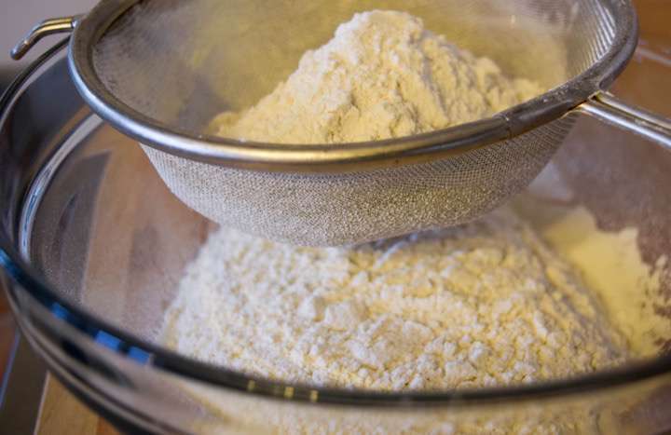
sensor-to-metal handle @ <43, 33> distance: 35.5 cm
